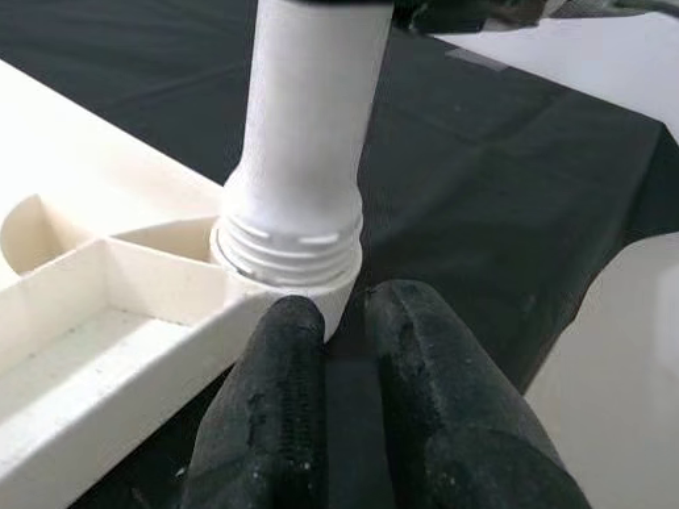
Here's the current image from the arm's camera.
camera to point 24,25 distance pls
0.450 m.

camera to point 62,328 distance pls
0.206 m.

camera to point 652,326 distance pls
0.605 m.

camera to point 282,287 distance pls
0.200 m.

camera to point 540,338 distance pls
0.281 m.

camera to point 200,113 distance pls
0.380 m.

